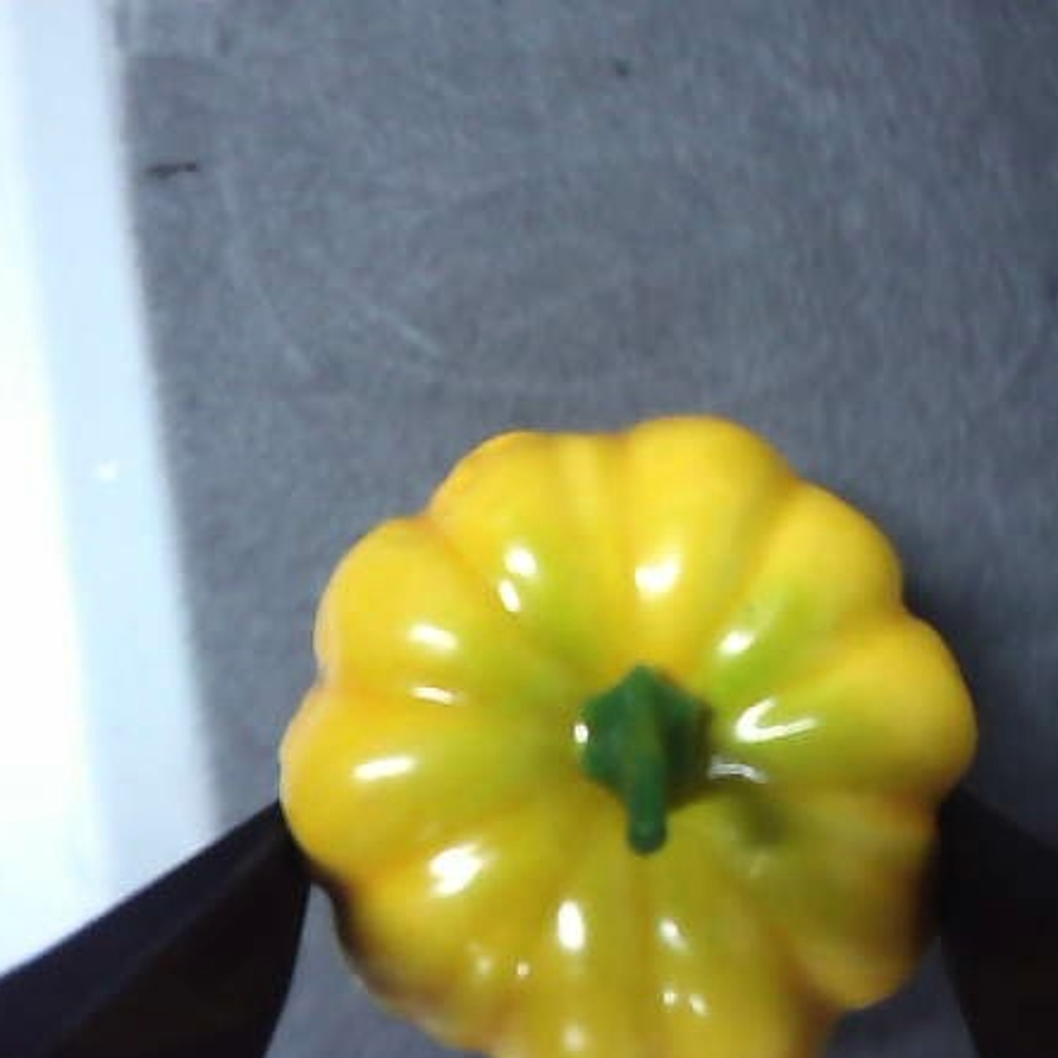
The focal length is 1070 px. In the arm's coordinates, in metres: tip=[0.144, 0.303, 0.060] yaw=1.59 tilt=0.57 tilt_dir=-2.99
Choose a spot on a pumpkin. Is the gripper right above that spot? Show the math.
Pumpkin: at (626, 760)
Spot straight below the gripper: (624, 828)
Offset right in the picture ≈ 0.002 m
Offset up in the picture ≈ 0.007 m
Picture right, in the arm's axes = (cos(yaw), sin(yaw)) = (cos(1.59), sin(1.59)) = (-0.019, 1.000)
Picture up, in the arm's axes = (-sin(yaw), cos(yaw)) = (-1.000, -0.019)
Move = offset right × picture right + offset up × picture up = 0.002 × (-0.019, 1.000) + 0.007 × (-1.000, -0.019) = (-0.007, 0.002) m
Target = tip + move = (0.144, 0.303) + (-0.007, 0.002) = (0.137, 0.305) m
Length of the move = √((-0.007)² + 0.002²) = 0.007 m
Lined up (within 0.02 m)? 0.007 < 0.02, so yes
